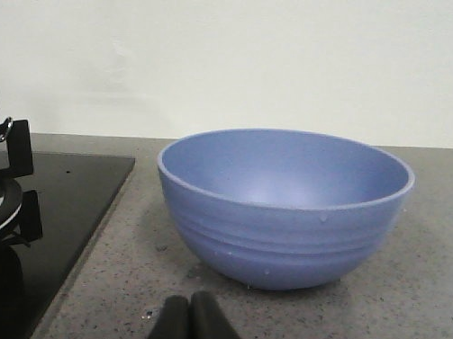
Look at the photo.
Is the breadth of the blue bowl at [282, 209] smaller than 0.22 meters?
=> Yes.
